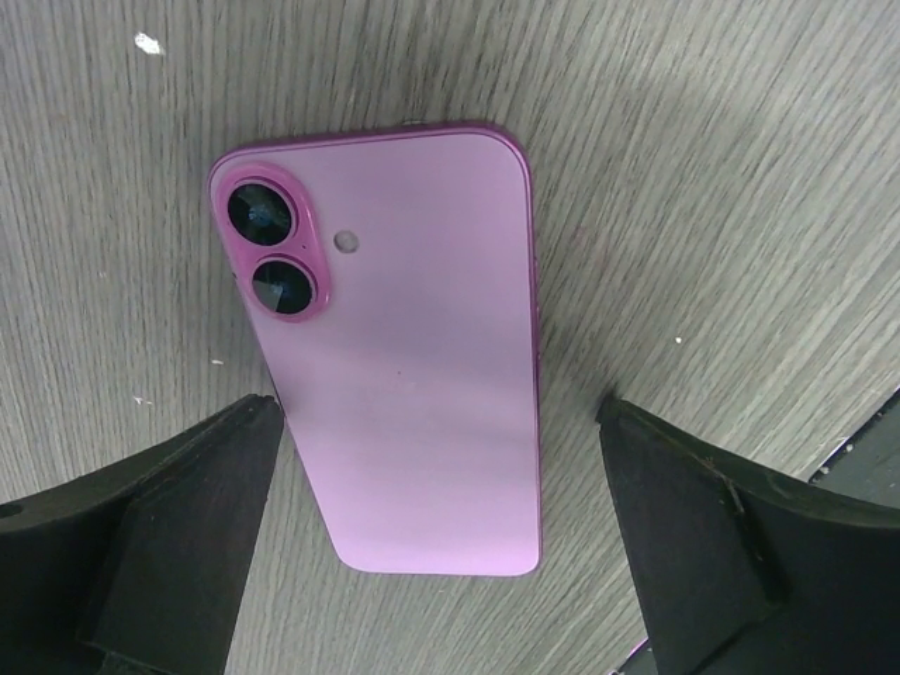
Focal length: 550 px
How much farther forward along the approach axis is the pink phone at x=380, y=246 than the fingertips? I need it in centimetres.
1.3 cm
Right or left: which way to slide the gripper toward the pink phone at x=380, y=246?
left
